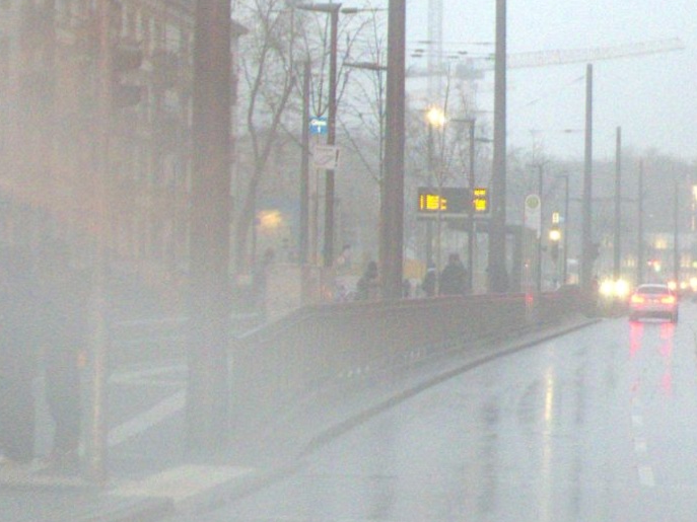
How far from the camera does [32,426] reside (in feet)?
58.4

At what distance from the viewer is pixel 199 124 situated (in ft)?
58.5

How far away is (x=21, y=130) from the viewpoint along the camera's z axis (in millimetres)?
17859

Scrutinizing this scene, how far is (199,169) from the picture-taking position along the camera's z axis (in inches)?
705

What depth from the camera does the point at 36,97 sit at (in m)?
17.8

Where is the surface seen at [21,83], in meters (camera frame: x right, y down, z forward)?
(-1.66, -0.90, 17.87)

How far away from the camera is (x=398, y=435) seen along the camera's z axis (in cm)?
1793

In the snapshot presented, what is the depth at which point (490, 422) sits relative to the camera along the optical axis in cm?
1783

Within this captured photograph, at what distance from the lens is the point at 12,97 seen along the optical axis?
58.4 ft

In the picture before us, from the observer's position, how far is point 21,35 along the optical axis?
17802mm
